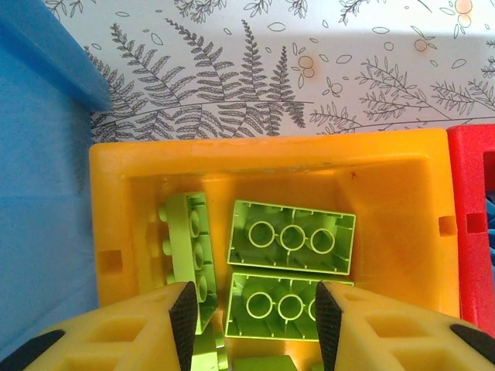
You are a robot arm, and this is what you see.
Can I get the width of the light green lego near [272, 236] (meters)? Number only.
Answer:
0.031
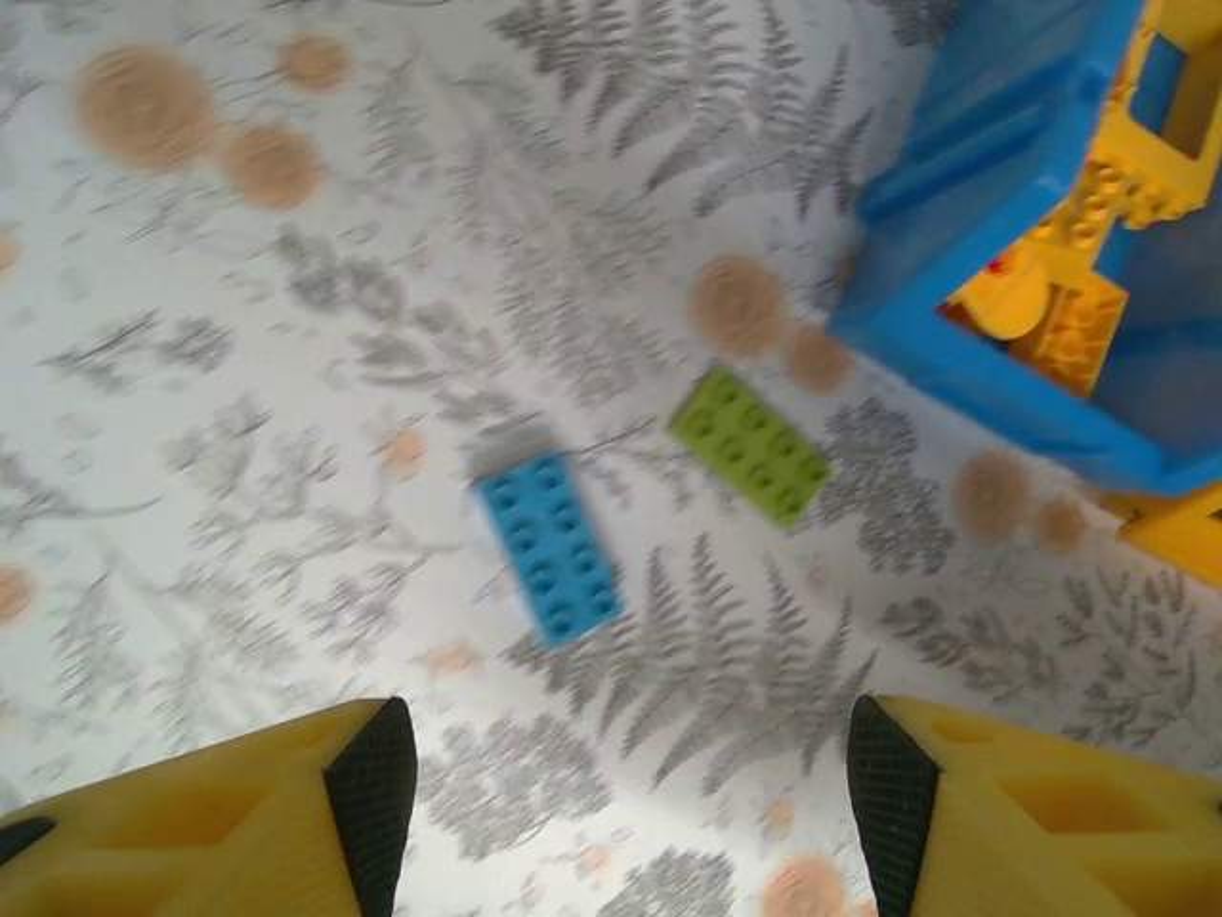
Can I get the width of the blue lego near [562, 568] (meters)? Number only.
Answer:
0.030
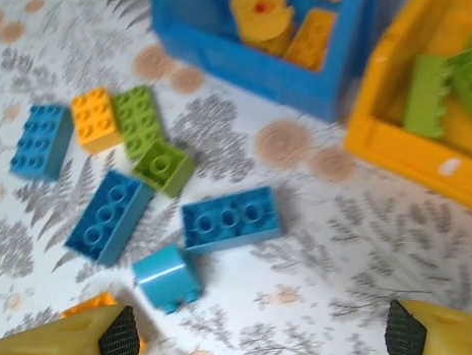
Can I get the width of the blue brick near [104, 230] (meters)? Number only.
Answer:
0.037
